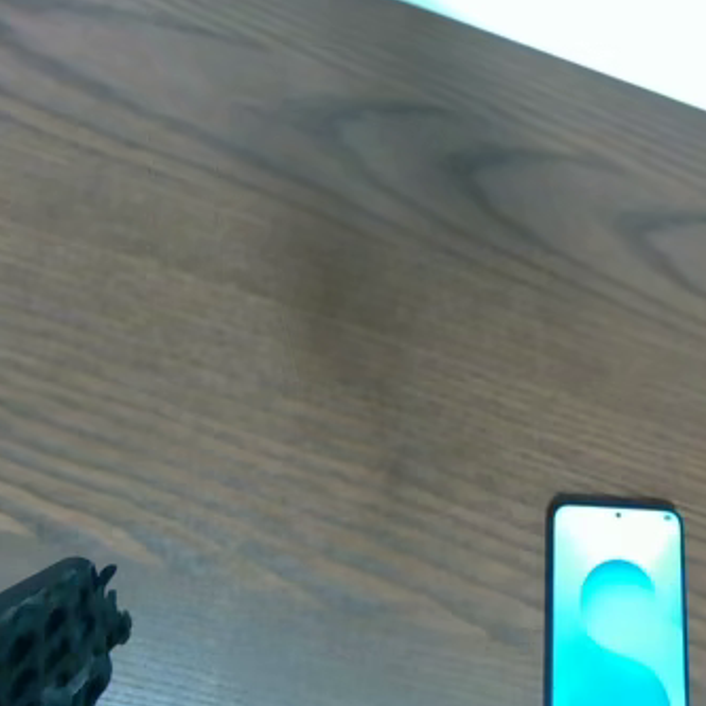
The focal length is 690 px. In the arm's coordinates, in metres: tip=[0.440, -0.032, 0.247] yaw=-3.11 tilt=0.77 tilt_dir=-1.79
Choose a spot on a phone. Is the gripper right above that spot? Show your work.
Phone: at (618, 696)
Where the gripper would land: (296, 567)
Offset right in the picture: about 0.162 m
Offset up in the picture: about -0.062 m
Picture right, in the arm's axes = (cos(yaw), sin(yaw)) = (cos(-3.11), sin(-3.11)) = (-1.000, -0.032)
Picture up, in the arm's axes = (-sin(yaw), cos(yaw)) = (0.032, -1.000)
Move = offset right * picture right + offset up * picture up = 0.162 * (-1.000, -0.032) + (-0.062) * (0.032, -1.000) = (-0.164, 0.057) m
New position = tip + move = (0.440, -0.032) + (-0.164, 0.057) = (0.276, 0.025) m
Length of the move = sqrt((-0.164)^2 + 0.057^2) = 0.174 m
Lined up (within 0.02 m)? 0.174 >= 0.02, so no
